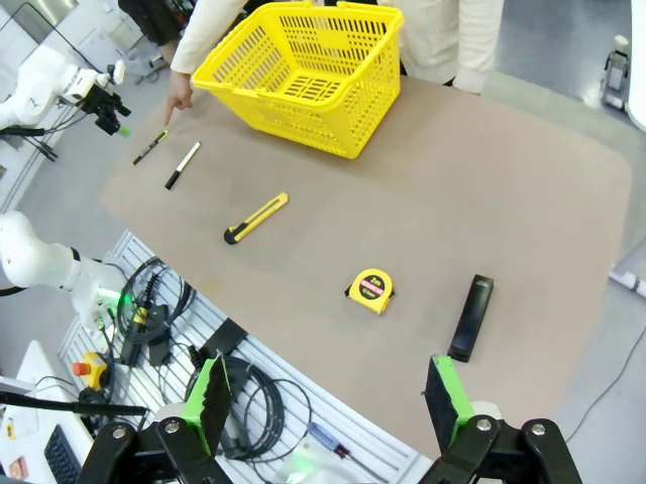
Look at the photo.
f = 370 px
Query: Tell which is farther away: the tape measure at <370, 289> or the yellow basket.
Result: The yellow basket.
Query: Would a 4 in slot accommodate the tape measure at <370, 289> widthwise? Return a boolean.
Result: True
